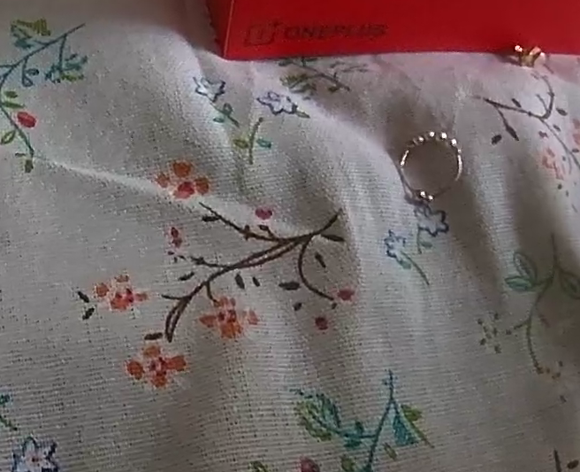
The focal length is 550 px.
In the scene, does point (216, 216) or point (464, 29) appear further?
point (464, 29)

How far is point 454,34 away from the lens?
0.188m

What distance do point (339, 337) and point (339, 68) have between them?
0.080 meters

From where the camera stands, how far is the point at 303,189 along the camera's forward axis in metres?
0.155

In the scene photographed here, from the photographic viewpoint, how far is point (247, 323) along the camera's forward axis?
0.136 m

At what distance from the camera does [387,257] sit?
15.2 centimetres

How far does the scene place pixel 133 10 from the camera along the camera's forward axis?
17.1 cm

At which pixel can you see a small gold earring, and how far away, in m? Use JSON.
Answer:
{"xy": [527, 54], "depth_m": 0.198}

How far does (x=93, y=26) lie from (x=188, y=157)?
5.0 cm

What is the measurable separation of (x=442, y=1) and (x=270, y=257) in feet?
0.301

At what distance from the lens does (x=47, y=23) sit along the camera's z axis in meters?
0.164

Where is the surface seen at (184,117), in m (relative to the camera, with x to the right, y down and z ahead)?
(-0.025, -0.029, 0.156)

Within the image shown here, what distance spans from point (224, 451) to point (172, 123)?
7.9cm

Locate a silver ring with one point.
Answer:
(429,164)

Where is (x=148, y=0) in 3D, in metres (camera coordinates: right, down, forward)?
(-0.038, -0.068, 0.174)

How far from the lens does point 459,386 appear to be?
0.462 ft

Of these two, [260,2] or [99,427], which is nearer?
[99,427]

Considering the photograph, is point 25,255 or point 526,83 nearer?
point 25,255

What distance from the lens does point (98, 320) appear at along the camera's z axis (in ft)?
0.427
